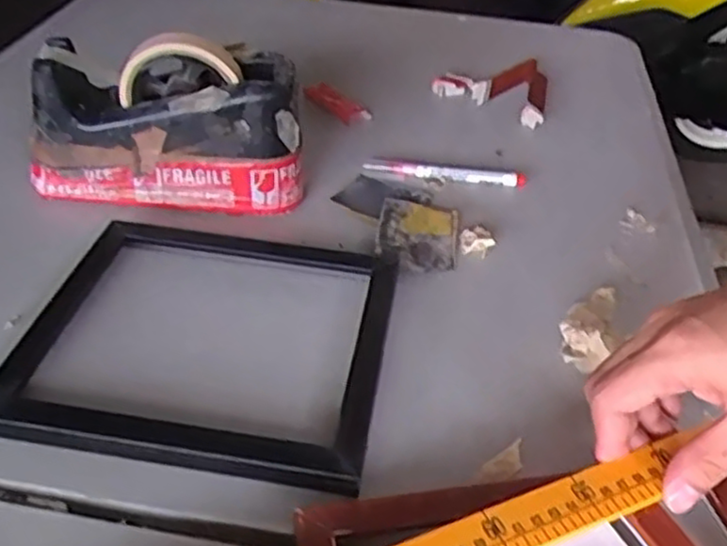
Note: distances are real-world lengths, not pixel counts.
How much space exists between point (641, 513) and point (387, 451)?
0.422 feet

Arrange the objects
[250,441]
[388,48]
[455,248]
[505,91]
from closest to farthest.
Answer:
[250,441]
[455,248]
[505,91]
[388,48]

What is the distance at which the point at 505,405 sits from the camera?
434mm

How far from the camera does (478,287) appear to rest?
52.2 cm

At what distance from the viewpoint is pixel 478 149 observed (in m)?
0.681

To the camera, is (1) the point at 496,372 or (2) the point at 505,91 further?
(2) the point at 505,91

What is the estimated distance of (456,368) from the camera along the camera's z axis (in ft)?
1.495

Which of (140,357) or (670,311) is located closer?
(670,311)

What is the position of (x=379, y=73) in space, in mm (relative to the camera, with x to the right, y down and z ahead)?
(18, -219, 802)

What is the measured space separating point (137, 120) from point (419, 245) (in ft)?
0.746

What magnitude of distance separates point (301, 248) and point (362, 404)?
0.150 m

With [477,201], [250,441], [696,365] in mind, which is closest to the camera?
[696,365]

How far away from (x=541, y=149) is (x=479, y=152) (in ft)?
0.188

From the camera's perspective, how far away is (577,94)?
79.7 centimetres

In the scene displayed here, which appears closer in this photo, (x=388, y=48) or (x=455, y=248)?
(x=455, y=248)

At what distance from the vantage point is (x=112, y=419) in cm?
39.1

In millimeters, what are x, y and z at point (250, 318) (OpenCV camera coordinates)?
(-77, 31, 493)

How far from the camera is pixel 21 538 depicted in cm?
34.9

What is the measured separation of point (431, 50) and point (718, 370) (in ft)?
2.092

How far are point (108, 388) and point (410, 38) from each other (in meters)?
0.618

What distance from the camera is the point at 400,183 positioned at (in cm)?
62.6

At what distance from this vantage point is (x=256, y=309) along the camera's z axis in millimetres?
499

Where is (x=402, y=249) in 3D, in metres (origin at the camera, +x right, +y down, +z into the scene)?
(0.029, -0.017, 0.540)
